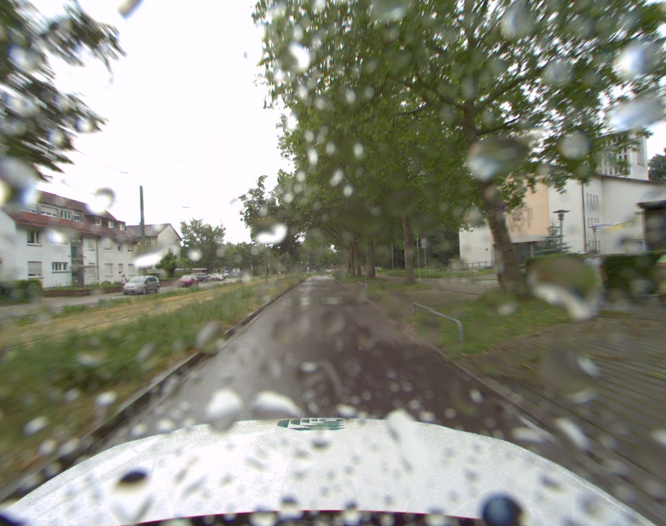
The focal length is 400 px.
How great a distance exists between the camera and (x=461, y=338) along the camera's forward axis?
25.1 feet

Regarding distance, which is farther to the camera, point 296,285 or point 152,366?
point 296,285

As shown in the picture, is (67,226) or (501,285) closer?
(501,285)

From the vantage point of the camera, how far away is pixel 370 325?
34.7 ft

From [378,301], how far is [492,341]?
916 centimetres

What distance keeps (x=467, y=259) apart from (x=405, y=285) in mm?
50752

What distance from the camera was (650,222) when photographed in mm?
13952

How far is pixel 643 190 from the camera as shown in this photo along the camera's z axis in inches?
2134

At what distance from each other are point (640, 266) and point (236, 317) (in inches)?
462

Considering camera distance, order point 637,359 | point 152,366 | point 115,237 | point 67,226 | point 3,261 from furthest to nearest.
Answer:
point 115,237, point 67,226, point 3,261, point 637,359, point 152,366

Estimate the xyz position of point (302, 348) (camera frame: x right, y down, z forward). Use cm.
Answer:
(-62, 162, 766)

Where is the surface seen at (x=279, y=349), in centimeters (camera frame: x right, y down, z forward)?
(-106, 163, 759)

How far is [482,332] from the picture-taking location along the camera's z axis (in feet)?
27.9

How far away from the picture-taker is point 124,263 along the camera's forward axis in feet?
161

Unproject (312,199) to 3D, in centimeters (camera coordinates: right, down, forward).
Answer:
(-179, -492, 3176)

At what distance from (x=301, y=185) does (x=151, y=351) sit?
32844 mm

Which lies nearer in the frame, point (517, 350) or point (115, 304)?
point (517, 350)

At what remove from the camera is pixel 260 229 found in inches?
945

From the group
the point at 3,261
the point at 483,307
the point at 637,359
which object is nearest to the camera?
the point at 637,359

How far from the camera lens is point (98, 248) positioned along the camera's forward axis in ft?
142

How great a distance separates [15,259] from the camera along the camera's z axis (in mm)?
31161

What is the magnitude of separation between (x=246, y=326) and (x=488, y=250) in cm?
5599

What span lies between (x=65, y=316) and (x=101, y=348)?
13.5 metres
